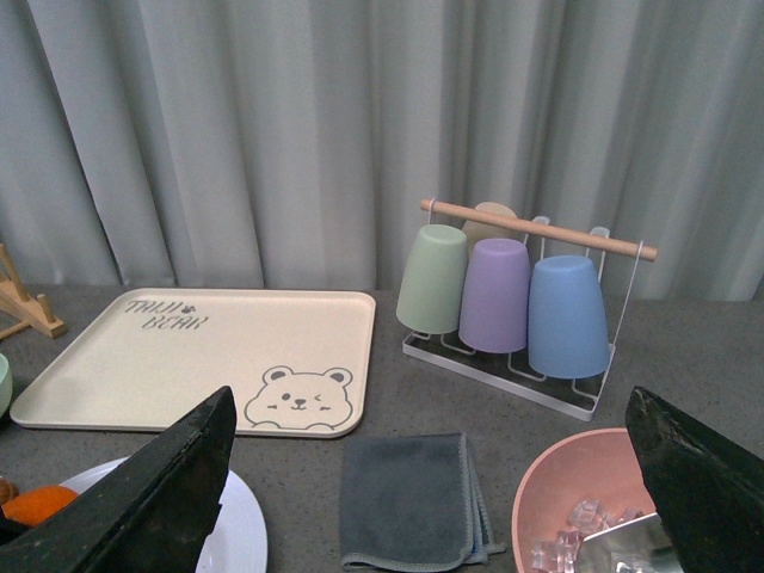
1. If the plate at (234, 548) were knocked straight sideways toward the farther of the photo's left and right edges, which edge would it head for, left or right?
Right
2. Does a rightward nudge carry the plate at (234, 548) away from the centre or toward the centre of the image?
Toward the centre
